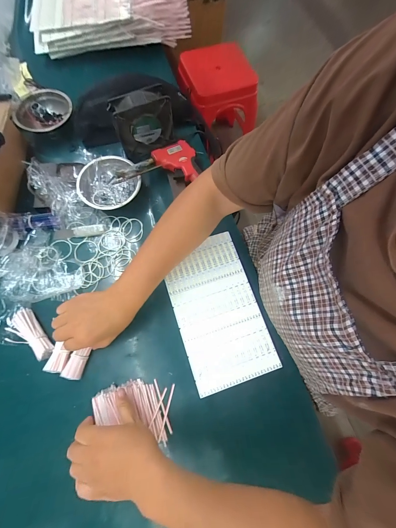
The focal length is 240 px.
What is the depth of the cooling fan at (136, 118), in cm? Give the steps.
Edge pixels: (125, 93), (148, 157)
Real size ≈ 14.5 cm
Size in pixels = √((148 − 125)² + (157 − 93)²) = 68 px
Distance from the camera = focal length × real size ÷ size in pixels = 240 × 14.5 ÷ 68 = 51.2 cm
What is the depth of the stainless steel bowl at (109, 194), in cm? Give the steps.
Edge pixels: (75, 182), (142, 182)
Real size ≈ 14.1 cm
Size in pixels = 142 − 75 = 67 px
Distance from the camera = focal length × real size ÷ size in pixels = 240 × 14.1 ÷ 67 = 50.5 cm
